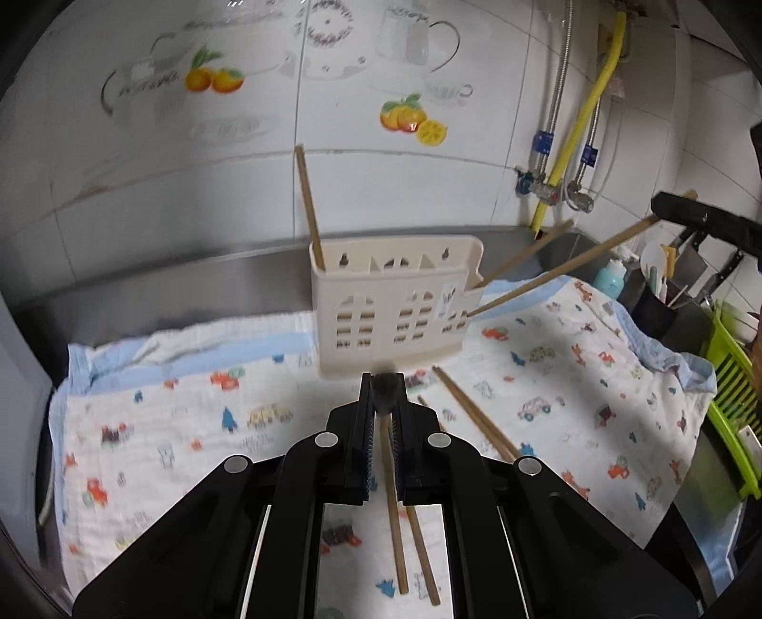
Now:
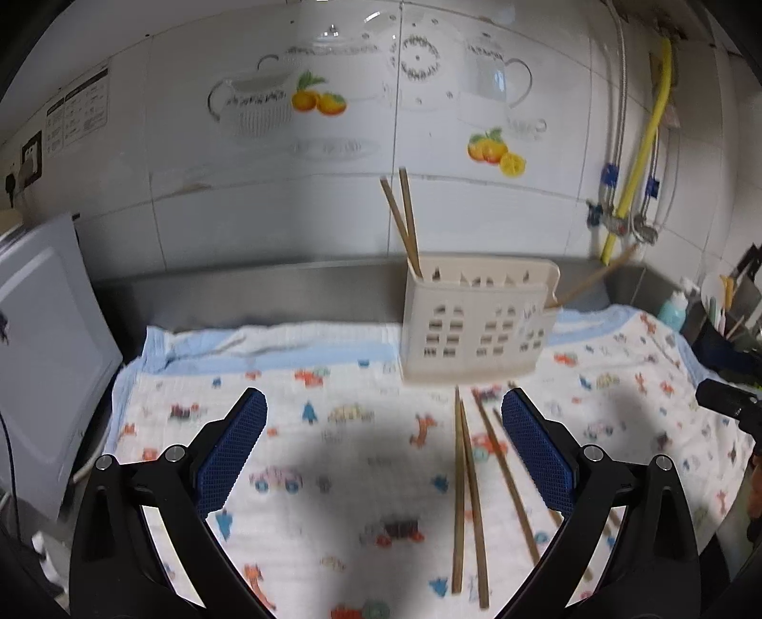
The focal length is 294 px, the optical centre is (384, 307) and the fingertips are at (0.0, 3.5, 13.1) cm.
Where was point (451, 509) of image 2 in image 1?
[384, 508]
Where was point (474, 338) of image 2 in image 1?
[389, 327]
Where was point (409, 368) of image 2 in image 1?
[325, 360]
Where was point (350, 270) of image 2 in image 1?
[256, 261]
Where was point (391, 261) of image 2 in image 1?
[299, 246]
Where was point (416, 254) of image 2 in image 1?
[320, 246]
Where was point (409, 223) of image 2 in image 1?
[310, 212]
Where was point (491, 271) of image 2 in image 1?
[406, 251]
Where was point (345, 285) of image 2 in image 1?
[252, 277]
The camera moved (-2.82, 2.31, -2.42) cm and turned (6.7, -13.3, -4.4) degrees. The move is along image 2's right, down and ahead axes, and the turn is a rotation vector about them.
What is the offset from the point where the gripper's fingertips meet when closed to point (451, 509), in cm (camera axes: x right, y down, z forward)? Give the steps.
Same point in image 1: (384, 508)
Lens distortion: noticeable, but triangulation still works here
Corrected for the turn = (384, 508) rotated by (-6.7, 13.3, 4.4) degrees = (438, 571)
Parallax in y = 571 − 509 = 62 px
Pixels from centre = 571 − 307 = 264 px
Depth = (focal length × move down − pixels from centre × move ahead) ÷ parallax = (294 × 2.31 − 264 × (-2.42)) ÷ 62 = (679.14 − (-638.88)) ÷ 62 = 1318.02 ÷ 62 = 21.3 cm
Right of the camera ≈ 6.0 cm
Down from the camera ≈ 18.0 cm
From the fingertips = (right, down, depth) − fingertips = (6.0, 18.0, 21.3) − (0.0, 3.5, 13.1) = (6.0, 14.5, 8.2) cm
Would the fingertips close on that exact spot? no
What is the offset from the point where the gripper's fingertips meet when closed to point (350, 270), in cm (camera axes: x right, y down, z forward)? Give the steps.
Same point in image 1: (256, 261)
Lens distortion: too large to triangulate
Depth ≈ 37.3 cm
Right of the camera = (x − centre x) × depth ÷ focal length = (350 − 384) × 37.3 ÷ 294 = -4.3 cm
Down from the camera = (y − centre y) × depth ÷ focal length = (270 − 307) × 37.3 ÷ 294 = -4.7 cm
From the fingertips = (right, down, depth) − fingertips = (-4.3, -4.7, 37.3) − (0.0, 3.5, 13.1) = (-4.3, -8.2, 24.2) cm
Would the fingertips close on that exact spot? no
